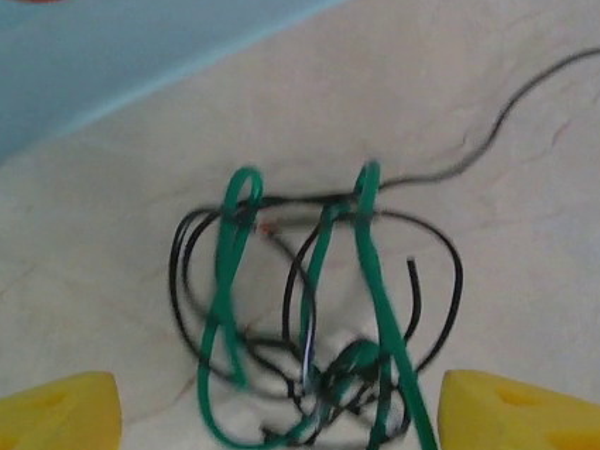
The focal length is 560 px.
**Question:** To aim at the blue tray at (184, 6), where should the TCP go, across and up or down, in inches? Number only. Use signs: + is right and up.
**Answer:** (-0.4, 2.5)

